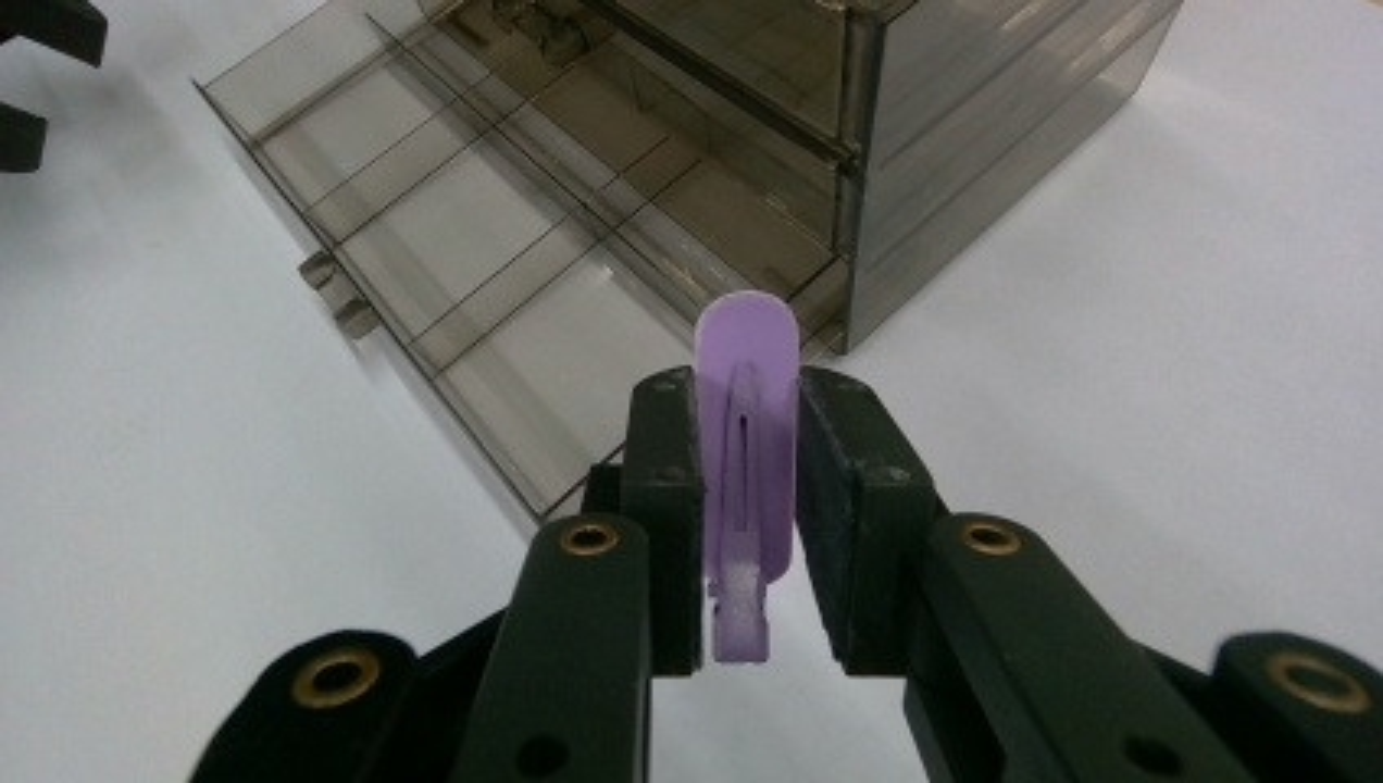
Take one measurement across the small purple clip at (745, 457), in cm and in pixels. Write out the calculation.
Physical size: about 4.7 cm
Edge pixels: (745, 291), (745, 660)
Apparent size = 660 - 291 = 369 px
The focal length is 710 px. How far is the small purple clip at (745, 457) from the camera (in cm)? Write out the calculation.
Depth = focal length * physical size / apparent size = 710 * 4.7 / 369 = 9.0 cm
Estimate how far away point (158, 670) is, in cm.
18.4
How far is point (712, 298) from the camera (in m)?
0.21
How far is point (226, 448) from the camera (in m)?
0.21
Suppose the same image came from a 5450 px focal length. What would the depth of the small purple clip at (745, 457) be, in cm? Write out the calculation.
Depth = focal length * physical size / apparent size = 5450 * 4.7 / 369 = 69.4 cm
